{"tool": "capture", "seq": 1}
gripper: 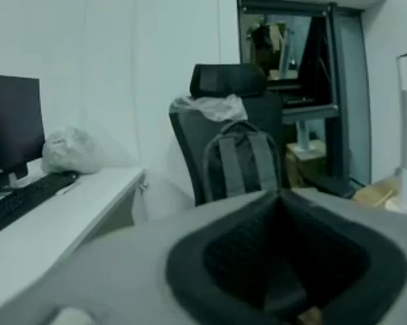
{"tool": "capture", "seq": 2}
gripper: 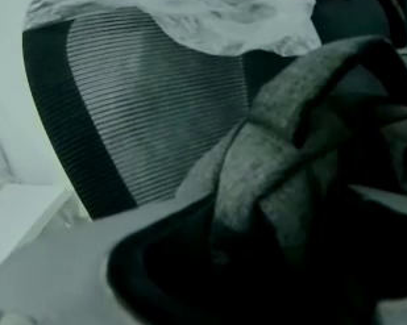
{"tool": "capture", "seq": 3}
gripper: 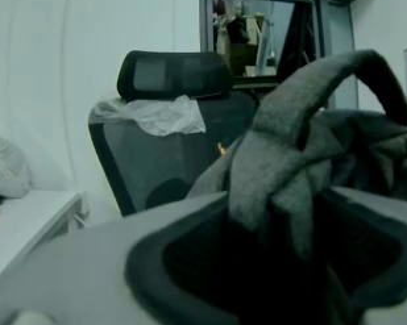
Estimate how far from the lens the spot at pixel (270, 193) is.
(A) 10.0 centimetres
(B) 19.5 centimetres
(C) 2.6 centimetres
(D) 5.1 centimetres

A

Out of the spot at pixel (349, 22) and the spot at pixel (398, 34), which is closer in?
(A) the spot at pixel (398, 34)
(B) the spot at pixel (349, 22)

A

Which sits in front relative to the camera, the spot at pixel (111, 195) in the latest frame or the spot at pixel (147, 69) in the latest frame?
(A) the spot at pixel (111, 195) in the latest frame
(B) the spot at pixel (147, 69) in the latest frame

B

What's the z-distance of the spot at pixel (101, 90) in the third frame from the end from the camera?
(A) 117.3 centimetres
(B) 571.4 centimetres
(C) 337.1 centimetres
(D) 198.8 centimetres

A

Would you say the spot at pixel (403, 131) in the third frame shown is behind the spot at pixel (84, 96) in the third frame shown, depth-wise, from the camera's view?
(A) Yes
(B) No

B

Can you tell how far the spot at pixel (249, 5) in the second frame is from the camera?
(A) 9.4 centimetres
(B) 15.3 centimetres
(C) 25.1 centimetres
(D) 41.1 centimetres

B

